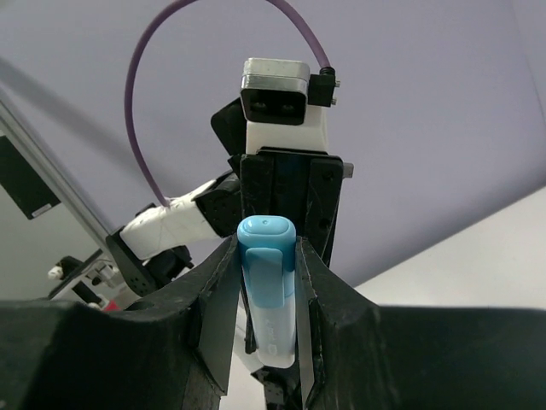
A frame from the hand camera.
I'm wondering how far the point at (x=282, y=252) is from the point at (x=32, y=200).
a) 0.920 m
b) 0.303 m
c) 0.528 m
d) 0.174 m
a
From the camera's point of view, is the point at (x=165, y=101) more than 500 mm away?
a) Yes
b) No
a
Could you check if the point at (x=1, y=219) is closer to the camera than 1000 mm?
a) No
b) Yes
a
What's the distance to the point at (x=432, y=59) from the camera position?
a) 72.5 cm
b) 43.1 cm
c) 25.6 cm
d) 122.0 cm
a
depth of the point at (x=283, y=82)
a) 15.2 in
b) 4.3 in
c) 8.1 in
c
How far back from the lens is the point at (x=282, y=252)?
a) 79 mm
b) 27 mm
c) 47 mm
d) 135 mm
d
